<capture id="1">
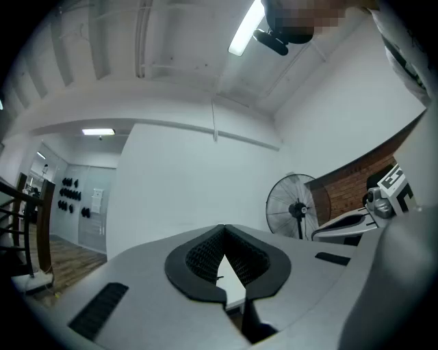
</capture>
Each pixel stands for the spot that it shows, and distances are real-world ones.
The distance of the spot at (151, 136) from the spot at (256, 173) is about 137.7 cm.
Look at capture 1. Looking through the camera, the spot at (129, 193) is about 72.2 cm away.
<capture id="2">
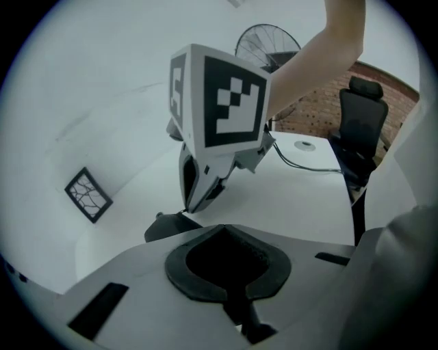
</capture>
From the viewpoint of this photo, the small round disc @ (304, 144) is 25.9 cm away.
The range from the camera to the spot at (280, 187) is 17.9 cm.
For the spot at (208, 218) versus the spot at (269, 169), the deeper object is the spot at (269, 169).
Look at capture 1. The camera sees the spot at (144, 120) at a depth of 99.7 cm.
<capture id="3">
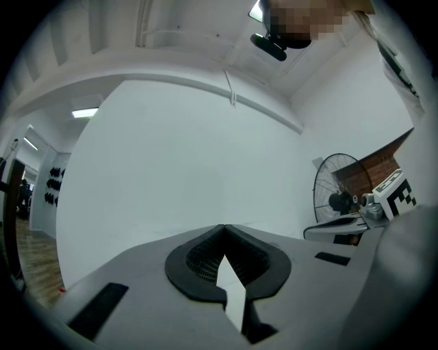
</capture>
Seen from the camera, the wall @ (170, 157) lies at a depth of 46.2 cm.
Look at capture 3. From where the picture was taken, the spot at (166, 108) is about 56.0 cm away.
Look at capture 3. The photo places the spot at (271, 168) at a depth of 71.5 cm.
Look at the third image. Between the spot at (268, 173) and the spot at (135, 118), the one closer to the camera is the spot at (135, 118).
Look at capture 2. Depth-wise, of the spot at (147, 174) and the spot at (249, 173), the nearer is the spot at (249, 173).
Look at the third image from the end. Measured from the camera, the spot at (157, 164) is 92.0 cm away.
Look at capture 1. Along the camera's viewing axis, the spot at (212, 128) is 129.1 cm out.
